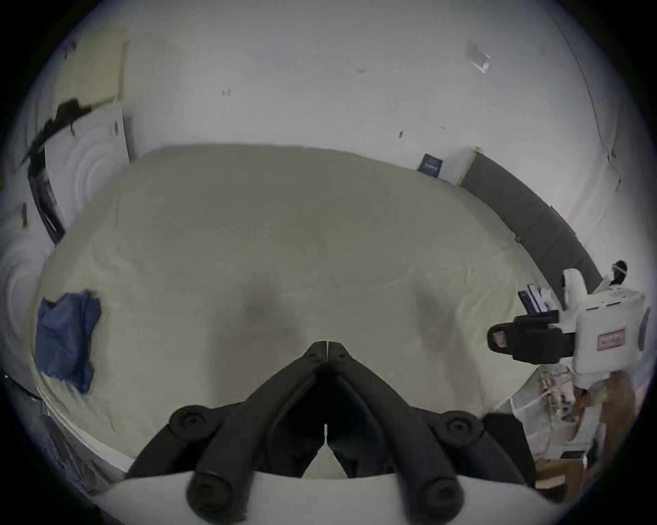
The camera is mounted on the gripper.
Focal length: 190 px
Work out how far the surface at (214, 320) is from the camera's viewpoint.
About 0.235 metres.

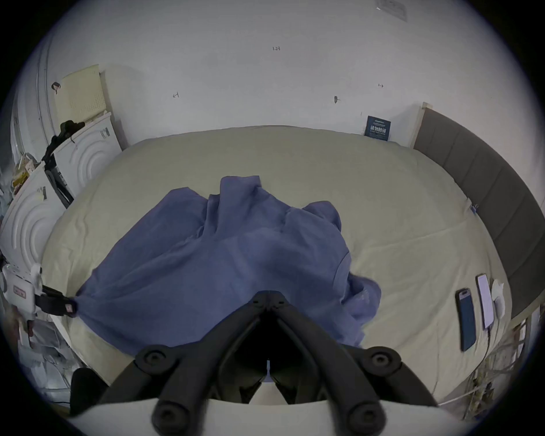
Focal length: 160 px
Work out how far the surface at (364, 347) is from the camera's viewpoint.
About 0.167 metres.

